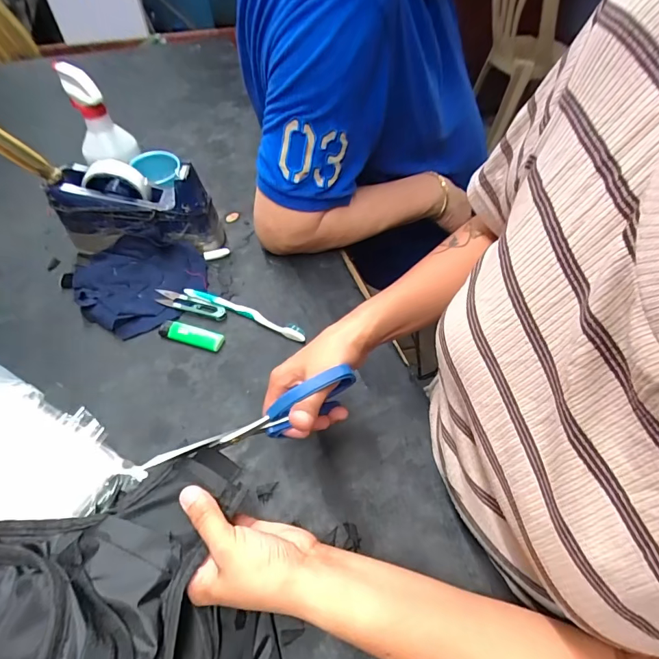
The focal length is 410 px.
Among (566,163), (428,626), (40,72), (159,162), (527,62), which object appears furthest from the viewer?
(527,62)

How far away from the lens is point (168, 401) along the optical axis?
46.5 centimetres

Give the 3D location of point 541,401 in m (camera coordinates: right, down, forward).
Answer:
(0.118, 0.040, 0.228)

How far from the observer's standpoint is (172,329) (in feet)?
1.67

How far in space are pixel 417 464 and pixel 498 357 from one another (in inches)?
7.92

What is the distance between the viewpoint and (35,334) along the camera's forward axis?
0.51m

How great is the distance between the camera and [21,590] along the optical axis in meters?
0.26

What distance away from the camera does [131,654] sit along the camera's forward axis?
240 mm

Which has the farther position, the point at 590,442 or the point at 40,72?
the point at 40,72

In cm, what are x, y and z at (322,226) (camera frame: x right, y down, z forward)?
(-0.9, -13.6, 54.1)

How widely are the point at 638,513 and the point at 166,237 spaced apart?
1.863 feet

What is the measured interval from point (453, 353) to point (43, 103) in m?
1.09

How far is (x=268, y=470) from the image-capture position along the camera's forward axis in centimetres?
41.5

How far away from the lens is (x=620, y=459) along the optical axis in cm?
19.5

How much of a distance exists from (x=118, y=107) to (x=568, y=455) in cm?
93.3

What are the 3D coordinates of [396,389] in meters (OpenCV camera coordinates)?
(0.077, 0.068, 0.467)

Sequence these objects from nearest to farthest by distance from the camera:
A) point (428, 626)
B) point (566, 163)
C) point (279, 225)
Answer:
point (566, 163) < point (428, 626) < point (279, 225)

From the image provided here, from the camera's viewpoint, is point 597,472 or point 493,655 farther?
point 493,655

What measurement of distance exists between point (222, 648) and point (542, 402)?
0.28 meters

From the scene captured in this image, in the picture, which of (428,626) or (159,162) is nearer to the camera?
(428,626)

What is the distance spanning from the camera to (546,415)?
0.736 feet

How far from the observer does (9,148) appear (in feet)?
1.54

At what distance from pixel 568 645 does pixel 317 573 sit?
0.16m
